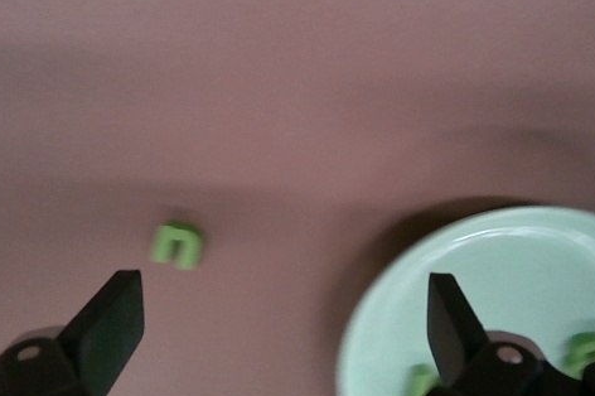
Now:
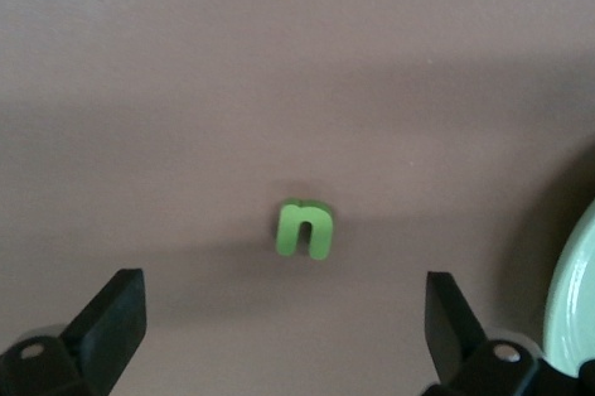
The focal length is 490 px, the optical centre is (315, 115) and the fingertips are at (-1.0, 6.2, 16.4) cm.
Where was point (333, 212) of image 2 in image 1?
[202, 233]
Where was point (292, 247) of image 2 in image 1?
[163, 257]
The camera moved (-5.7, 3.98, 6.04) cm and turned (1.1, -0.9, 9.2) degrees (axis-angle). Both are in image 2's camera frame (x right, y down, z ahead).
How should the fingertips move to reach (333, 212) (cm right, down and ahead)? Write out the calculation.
Match in image 1: (202, 233)
Lens distortion: small
With the camera's turn undone = (202, 233) rotated by (-1.1, 0.9, -9.2) degrees = (231, 259)
Parallax in x = 231 - 333 = -102 px
Pixels from centre = 231 - 315 = -84 px
Depth = (focal length * move right - pixels from centre * move ahead) / parallax = (490 * (-5.7) - (-84) * 6.04) / (-102) = (-2793 - (-507.36)) / (-102) = -2285.64 / (-102) = 22.4 cm
Right of the camera = (x - centre x) * depth / focal length = (333 - 315) * 22.4 / 490 = 0.8 cm
Down from the camera = (y - centre y) * depth / focal length = (212 - 115) * 22.4 / 490 = 4.4 cm
From the fingertips = (right, down, depth) - fingertips = (0.8, 4.4, 22.4) - (-1.0, 6.2, 16.4) = (1.8, -1.8, 6.0) cm
Between the fingers? no
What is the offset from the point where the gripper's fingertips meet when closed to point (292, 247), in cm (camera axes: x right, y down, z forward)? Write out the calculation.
Match in image 1: (163, 257)
Lens distortion: small
With the camera's turn undone = (163, 257) rotated by (-1.1, 0.9, -9.2) degrees = (196, 289)
Parallax in x = 196 - 292 = -96 px
Pixels from centre = 196 - 315 = -119 px
Depth = (focal length * move right - pixels from centre * move ahead) / parallax = (490 * (-5.7) - (-119) * 6.04) / (-96) = (-2793 - (-718.76)) / (-96) = -2074.24 / (-96) = 21.6 cm
Right of the camera = (x - centre x) * depth / focal length = (292 - 315) * 21.6 / 490 = -1.0 cm
Down from the camera = (y - centre y) * depth / focal length = (247 - 115) * 21.6 / 490 = 5.8 cm
From the fingertips = (right, down, depth) - fingertips = (-1.0, 5.8, 21.6) - (-1.0, 6.2, 16.4) = (0.0, -0.4, 5.2) cm
Between the fingers? no
